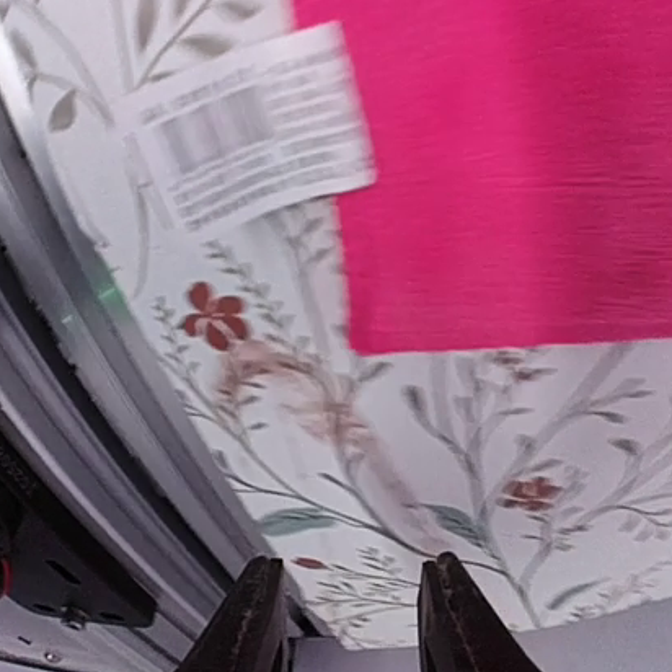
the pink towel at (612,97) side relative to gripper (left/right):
right
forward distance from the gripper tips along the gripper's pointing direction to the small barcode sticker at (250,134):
2.3 cm
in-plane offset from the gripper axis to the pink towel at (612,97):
4.0 cm to the right and 8.2 cm up
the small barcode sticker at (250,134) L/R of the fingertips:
left
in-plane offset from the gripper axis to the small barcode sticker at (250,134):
1.6 cm to the left and 7.4 cm up
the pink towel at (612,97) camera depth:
7.6 cm
